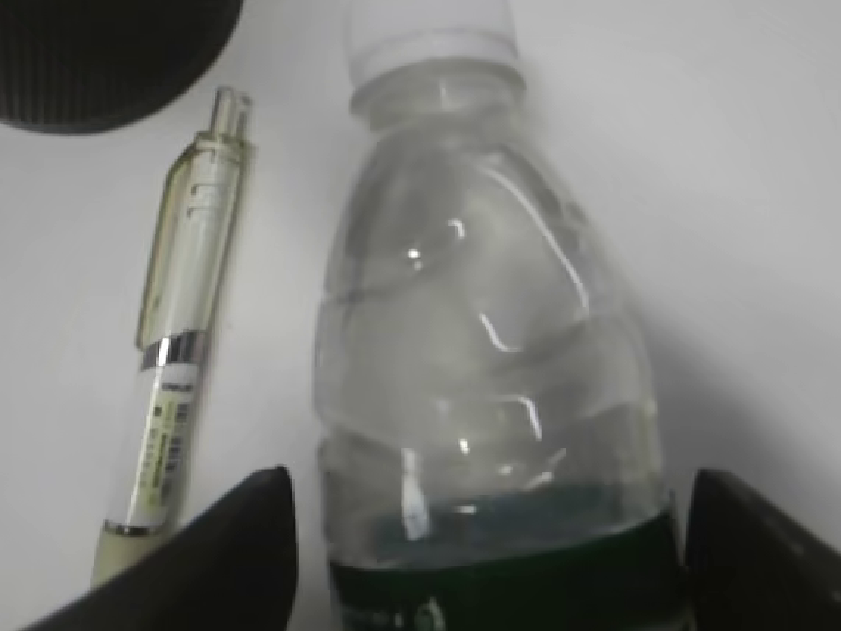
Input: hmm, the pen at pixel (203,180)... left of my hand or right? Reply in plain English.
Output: In the photo, the pen at pixel (203,180) is found to the left of the gripper.
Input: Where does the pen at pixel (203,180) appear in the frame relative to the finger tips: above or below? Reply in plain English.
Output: The pen at pixel (203,180) appears above the finger tips in the frame.
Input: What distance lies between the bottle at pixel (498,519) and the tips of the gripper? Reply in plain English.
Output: The gap from the gripper tips to the bottle at pixel (498,519) is around 0.8 inches.
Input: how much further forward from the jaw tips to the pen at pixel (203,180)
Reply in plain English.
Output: Ignoring sideways offset, the pen at pixel (203,180) is ahead of the fingertips along the approach axis by 2.1 inches.
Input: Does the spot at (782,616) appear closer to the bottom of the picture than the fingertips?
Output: Yes.
